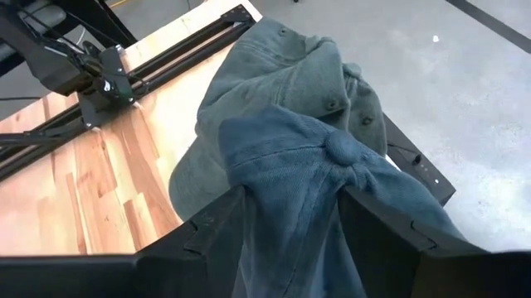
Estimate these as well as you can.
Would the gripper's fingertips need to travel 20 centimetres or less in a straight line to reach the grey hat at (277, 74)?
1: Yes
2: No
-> 1
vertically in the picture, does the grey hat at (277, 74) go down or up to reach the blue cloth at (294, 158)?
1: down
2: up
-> 1
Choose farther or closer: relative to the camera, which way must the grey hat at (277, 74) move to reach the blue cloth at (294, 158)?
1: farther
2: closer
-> 2
